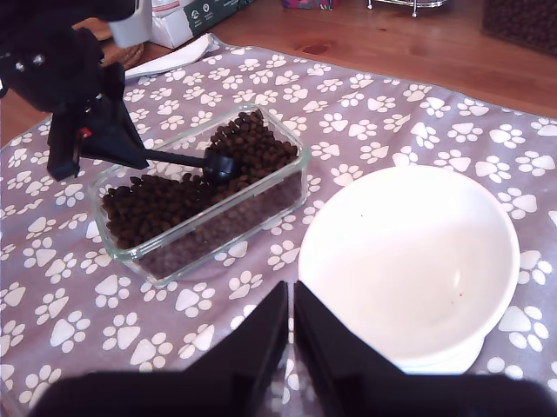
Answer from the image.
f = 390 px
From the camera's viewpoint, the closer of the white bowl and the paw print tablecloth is the white bowl.
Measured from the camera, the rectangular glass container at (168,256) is 32.8 cm away.
